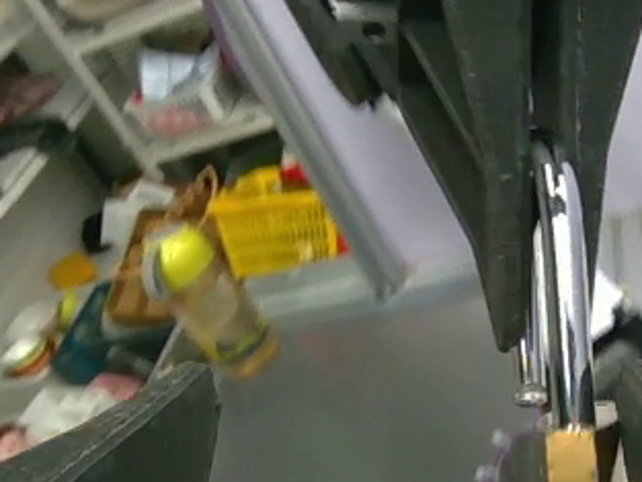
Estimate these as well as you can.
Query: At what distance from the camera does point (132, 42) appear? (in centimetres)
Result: Roughly 247.3 centimetres from the viewpoint.
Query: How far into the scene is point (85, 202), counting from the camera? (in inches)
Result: Roughly 118.0 inches.
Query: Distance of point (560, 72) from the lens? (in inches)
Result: Around 6.0 inches.
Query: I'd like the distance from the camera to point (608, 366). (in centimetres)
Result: Somewhere near 47.4 centimetres.
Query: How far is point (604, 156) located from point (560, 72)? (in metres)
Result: roughly 0.018 metres
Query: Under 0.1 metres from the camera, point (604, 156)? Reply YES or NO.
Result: NO
